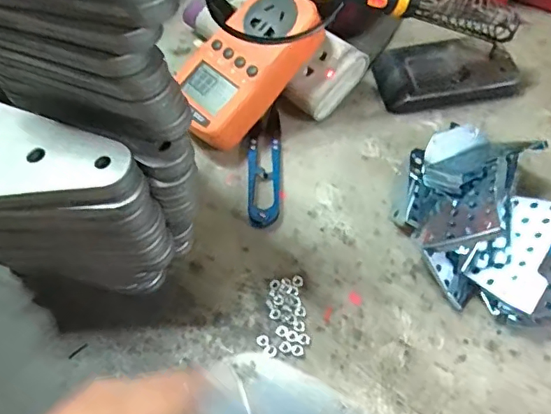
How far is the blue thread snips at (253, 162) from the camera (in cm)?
38.1
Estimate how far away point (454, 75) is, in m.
0.403
